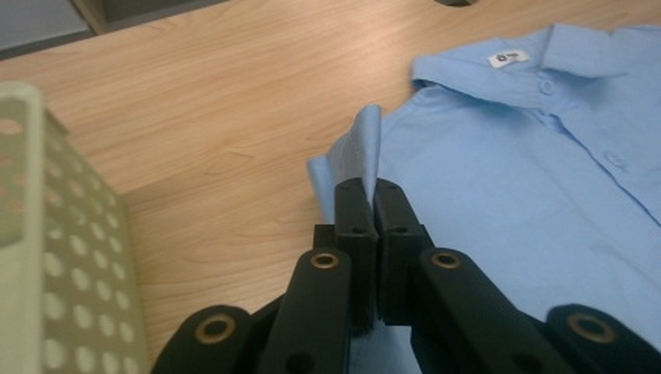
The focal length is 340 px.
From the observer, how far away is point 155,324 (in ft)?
0.549

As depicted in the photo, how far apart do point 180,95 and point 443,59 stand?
0.202 metres

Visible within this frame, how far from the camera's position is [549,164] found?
0.212 metres

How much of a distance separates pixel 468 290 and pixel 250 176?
6.72 inches

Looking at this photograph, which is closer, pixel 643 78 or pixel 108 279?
pixel 108 279

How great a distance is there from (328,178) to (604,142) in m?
0.190

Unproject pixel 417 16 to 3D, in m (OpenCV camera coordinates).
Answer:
(0.078, -0.151, 0.298)

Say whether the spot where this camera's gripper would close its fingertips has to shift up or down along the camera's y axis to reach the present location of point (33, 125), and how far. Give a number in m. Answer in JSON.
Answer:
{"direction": "up", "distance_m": 0.030}

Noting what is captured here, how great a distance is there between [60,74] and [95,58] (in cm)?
2.9

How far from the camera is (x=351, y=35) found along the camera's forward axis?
0.286 meters

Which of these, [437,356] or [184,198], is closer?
[437,356]

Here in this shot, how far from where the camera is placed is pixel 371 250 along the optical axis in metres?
0.079

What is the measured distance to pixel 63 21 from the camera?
113.1cm

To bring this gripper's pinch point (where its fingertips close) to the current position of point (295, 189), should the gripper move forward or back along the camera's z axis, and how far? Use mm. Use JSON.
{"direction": "forward", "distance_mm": 95}

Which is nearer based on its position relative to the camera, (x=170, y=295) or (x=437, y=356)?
(x=437, y=356)

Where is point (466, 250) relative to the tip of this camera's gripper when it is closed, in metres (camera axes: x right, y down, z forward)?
(0.065, 0.028, 0.072)

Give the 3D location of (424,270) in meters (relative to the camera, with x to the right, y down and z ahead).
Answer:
(0.019, 0.017, 0.069)

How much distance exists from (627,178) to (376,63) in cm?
18.3

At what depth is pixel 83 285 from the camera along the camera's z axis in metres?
0.125

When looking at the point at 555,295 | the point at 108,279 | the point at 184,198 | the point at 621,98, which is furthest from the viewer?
the point at 621,98

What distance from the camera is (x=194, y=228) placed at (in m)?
0.195

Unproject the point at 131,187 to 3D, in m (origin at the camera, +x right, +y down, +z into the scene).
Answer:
(-0.124, 0.001, 0.210)

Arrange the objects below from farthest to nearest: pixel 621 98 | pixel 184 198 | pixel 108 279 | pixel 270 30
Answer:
1. pixel 270 30
2. pixel 621 98
3. pixel 184 198
4. pixel 108 279

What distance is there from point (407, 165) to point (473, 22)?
0.169 m

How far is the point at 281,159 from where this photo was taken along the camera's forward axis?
8.63 inches

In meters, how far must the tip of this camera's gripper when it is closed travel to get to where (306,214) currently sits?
0.090

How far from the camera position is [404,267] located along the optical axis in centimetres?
7.8
